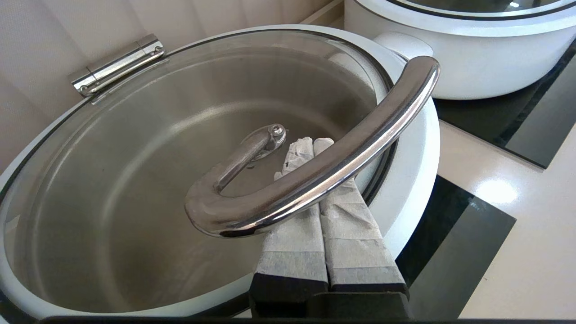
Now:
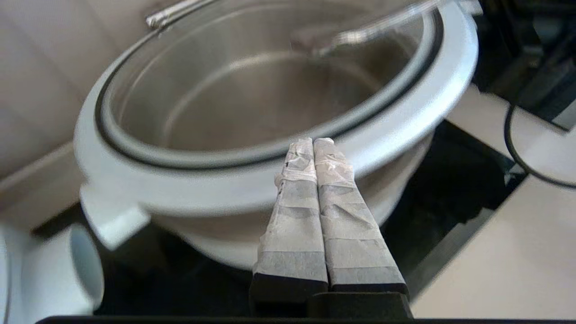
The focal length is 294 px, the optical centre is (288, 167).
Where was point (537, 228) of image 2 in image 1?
[530, 289]
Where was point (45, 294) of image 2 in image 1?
out of view
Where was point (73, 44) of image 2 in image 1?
out of view
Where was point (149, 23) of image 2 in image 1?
[78, 90]
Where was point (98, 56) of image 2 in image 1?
[21, 129]
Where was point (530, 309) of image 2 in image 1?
out of view
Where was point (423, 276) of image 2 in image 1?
out of view
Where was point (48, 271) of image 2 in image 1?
out of view
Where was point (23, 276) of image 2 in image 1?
out of view
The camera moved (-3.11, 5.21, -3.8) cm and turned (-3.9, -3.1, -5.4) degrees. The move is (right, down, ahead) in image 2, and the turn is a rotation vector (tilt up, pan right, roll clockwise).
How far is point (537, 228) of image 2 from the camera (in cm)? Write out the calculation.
Same point in image 1: (530, 289)
Lens distortion: small
With the camera's turn undone = (530, 289) rotated by (3.9, 3.1, 5.4) degrees = (538, 294)
Parallax in y = 294 - 228 = 66 px
Pixels from centre = 294 - 167 = 127 px
Depth = (focal length * move down - pixels from centre * move ahead) / parallax = (294 * 5.21 - 127 * (-3.8)) / 66 = (1531.74 - (-482.6)) / 66 = 2014.34 / 66 = 30.5 cm
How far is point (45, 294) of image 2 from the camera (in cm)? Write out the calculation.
Same point in image 1: out of view, so can't triangulate
Estimated depth: about 22.1 cm
